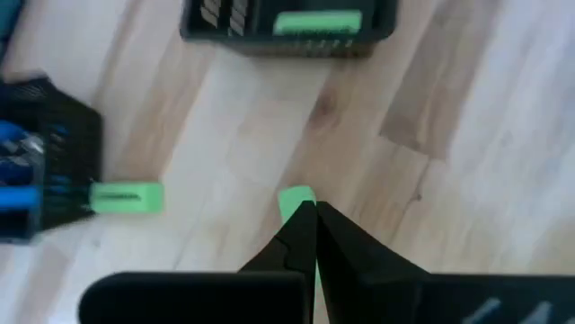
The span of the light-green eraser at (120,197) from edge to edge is 2.2 centimeters.
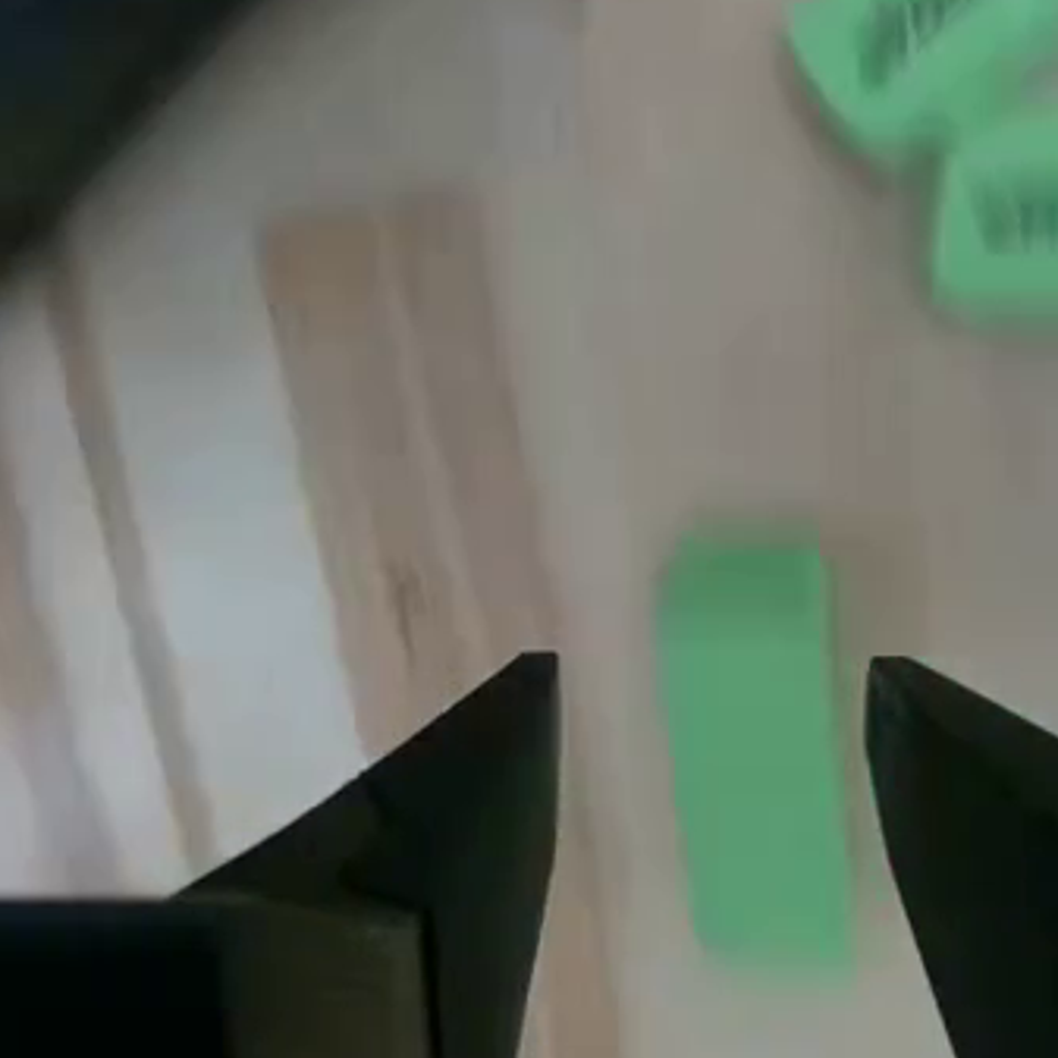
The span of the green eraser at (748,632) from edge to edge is 2.2 centimeters.
